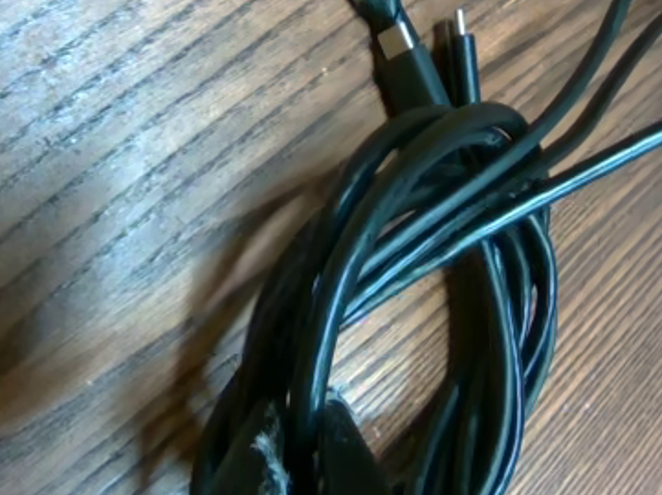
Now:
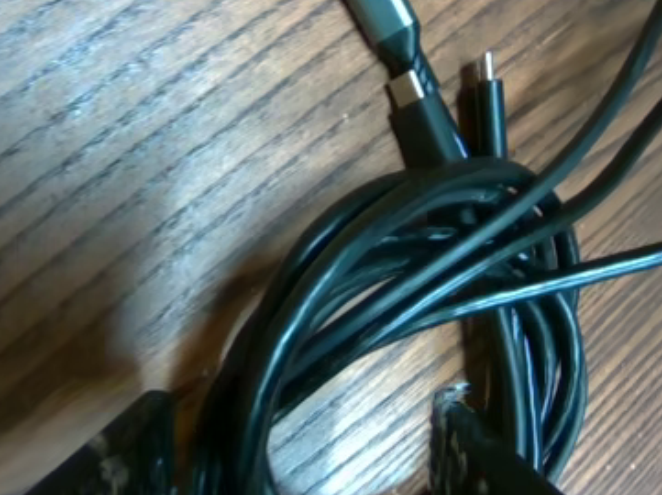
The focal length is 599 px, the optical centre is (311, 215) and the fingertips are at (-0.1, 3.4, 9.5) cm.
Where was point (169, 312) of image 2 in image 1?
[161, 255]
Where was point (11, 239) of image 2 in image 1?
[5, 181]
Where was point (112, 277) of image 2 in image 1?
[105, 221]
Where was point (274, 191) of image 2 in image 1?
[258, 140]
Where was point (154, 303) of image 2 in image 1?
[147, 246]
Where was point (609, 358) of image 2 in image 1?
[566, 304]
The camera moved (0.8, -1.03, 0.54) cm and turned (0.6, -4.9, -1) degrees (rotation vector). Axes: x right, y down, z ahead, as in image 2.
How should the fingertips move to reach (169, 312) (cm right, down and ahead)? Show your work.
Same point in image 1: (161, 255)
Lens distortion: small
Without the rotation = (161, 255) rotated by (-0.6, 4.9, 1) degrees = (214, 258)
Shift in y = 258 - 312 = -54 px
Pixels from centre = 258 - 215 = 43 px
Depth = (focal length * move down - pixels from centre * move ahead) / shift = (599 * (-1.03) - 43 * 0.54) / (-54) = (-616.97 - 23.22) / (-54) = -640.19 / (-54) = 11.9 cm
Right of the camera = (x - centre x) * depth / focal length = (169 - 311) * 11.9 / 599 = -2.8 cm
Down from the camera = (y - centre y) * depth / focal length = (312 - 215) * 11.9 / 599 = 1.9 cm
From the fingertips = (right, down, depth) - fingertips = (-2.8, 1.9, 11.9) - (-0.1, 3.4, 9.5) = (-2.7, -1.5, 2.4) cm
If I closed now, would that point be between the fingertips? no
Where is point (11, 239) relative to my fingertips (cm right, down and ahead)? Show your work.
Same point in image 1: (5, 181)
Lens distortion: small
Without the rotation = (5, 181) rotated by (-0.6, 4.9, 1) degrees = (68, 184)
Shift in x = 68 - 11 = 57 px
Pixels from centre = 68 - 311 = -243 px
Depth = (focal length * move right - pixels from centre * move ahead) / shift = (599 * 0.8 - (-243) * 0.54) / 57 = (479.2 - (-131.22)) / 57 = 610.42 / 57 = 10.7 cm
Right of the camera = (x - centre x) * depth / focal length = (11 - 311) * 10.7 / 599 = -5.4 cm
Down from the camera = (y - centre y) * depth / focal length = (239 - 215) * 10.7 / 599 = 0.4 cm
From the fingertips = (right, down, depth) - fingertips = (-5.4, 0.4, 10.7) - (-0.1, 3.4, 9.5) = (-5.3, -3.0, 1.2) cm
If I closed now, would that point be between the fingertips? no
